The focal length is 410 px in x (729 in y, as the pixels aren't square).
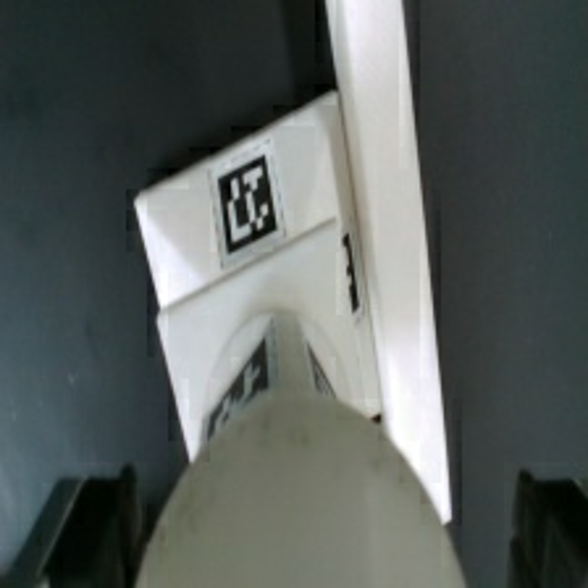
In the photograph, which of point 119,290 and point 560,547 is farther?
point 119,290

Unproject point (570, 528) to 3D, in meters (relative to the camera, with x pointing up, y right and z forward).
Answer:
(-0.024, 0.048, 0.073)

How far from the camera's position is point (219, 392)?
11.8 cm

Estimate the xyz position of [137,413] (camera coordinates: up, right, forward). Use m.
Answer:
(-0.032, -0.074, 0.191)

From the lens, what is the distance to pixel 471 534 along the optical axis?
0.225 m

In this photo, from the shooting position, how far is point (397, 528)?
0.061 meters

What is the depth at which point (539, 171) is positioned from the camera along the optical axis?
0.196 metres

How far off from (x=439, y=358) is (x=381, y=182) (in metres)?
0.074

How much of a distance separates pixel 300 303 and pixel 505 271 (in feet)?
0.410

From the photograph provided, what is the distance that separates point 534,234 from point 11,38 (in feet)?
0.761

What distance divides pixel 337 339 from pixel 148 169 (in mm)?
95

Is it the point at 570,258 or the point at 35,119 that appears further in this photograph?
the point at 570,258

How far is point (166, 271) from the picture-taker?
0.561 feet

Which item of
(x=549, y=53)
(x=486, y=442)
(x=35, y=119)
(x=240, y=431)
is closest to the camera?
(x=240, y=431)

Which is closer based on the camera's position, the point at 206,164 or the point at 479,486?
the point at 206,164

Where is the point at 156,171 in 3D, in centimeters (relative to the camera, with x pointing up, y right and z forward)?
(2.8, -6.0, 17.5)

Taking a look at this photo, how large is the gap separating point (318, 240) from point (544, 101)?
131mm

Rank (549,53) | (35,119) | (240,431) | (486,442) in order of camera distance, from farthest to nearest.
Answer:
(486,442) > (549,53) > (35,119) > (240,431)

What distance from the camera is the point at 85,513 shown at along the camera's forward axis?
0.075 metres

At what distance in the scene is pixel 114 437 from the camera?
19.1 cm

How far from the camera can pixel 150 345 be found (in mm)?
186

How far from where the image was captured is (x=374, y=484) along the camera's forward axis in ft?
0.205

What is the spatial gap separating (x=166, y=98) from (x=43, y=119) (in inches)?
1.91
